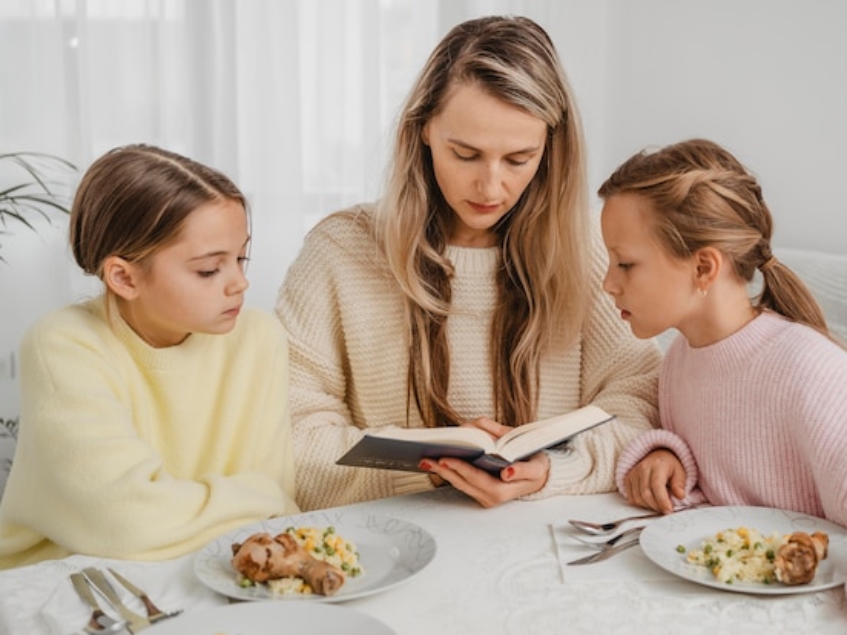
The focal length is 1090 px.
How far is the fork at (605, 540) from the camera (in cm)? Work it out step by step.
Edge pixels: (572, 539), (645, 528)
True size parallel to the image plane ≈ 9.3 cm
Size in the image = √((645 - 572)² + (539 - 528)²) = 74 px
Distance from the camera = focal length · true size / size in the image = 1090 · 9.3 / 74 = 137.0 cm
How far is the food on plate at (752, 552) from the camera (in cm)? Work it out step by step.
Edge pixels: (676, 549), (828, 554)
True size parallel to the image plane ≈ 17.3 cm
Size in the image = √((828 - 676)² + (554 - 549)²) = 152 px
Distance from the camera = focal length · true size / size in the image = 1090 · 17.3 / 152 = 124.1 cm
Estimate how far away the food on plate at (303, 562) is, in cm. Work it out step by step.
Edge pixels: (231, 563), (359, 561)
True size parallel to the image plane ≈ 13.8 cm
Size in the image = √((359 - 231)² + (563 - 561)²) = 128 px
Distance from the camera = focal length · true size / size in the image = 1090 · 13.8 / 128 = 117.5 cm
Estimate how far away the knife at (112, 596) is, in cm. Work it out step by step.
Edge pixels: (85, 568), (142, 629)
True size parallel to the image plane ≈ 8.9 cm
Size in the image = √((142 - 85)² + (629 - 568)²) = 83 px
Distance from the camera = focal length · true size / size in the image = 1090 · 8.9 / 83 = 116.9 cm
